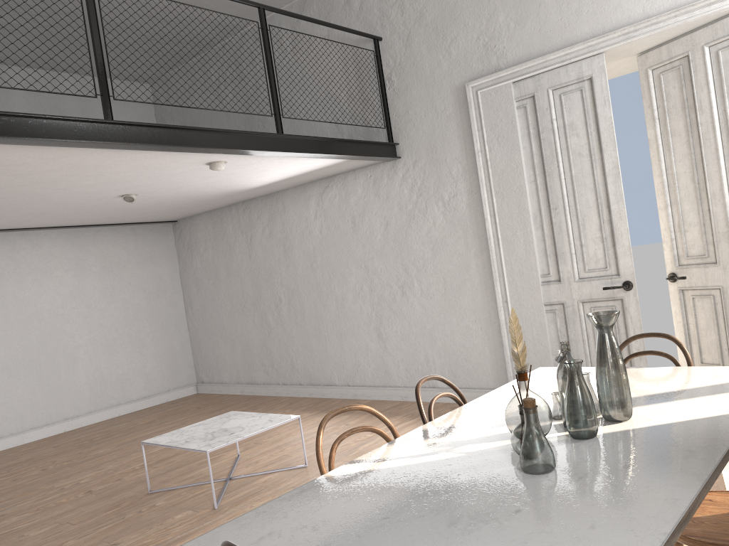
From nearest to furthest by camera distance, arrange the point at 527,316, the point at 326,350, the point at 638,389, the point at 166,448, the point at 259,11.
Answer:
the point at 638,389 < the point at 259,11 < the point at 527,316 < the point at 166,448 < the point at 326,350

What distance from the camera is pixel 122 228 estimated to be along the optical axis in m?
8.41

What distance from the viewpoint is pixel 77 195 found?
5698 millimetres

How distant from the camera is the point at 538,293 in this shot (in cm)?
546

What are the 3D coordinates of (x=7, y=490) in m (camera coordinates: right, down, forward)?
(-3.04, 1.81, 5.37)

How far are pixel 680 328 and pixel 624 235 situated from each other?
917mm

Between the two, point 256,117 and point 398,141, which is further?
point 256,117

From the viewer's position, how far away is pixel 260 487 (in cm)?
448

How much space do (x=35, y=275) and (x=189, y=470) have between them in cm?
379

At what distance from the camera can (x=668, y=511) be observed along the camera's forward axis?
1.47m

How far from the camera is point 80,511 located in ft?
14.9

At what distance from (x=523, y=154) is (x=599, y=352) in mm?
3537

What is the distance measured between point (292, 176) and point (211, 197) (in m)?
1.16

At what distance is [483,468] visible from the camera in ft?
6.38

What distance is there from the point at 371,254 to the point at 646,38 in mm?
3191

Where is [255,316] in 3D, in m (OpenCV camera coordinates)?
(-1.38, 0.49, 8.00)

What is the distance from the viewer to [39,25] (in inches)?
261

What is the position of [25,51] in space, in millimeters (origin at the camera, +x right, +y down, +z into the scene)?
(-3868, -2596, 7213)

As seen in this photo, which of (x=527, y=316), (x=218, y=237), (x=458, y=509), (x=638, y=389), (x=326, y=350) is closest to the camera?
(x=458, y=509)

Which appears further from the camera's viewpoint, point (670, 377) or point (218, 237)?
point (218, 237)

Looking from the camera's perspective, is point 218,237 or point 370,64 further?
point 218,237

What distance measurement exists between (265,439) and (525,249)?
291cm

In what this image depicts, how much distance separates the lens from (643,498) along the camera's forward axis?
156 cm
